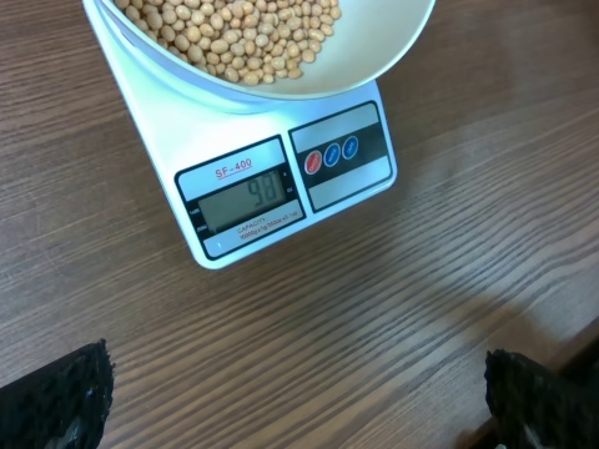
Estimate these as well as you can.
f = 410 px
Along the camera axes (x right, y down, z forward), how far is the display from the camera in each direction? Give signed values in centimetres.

(-4.4, -1.2, 24.0)

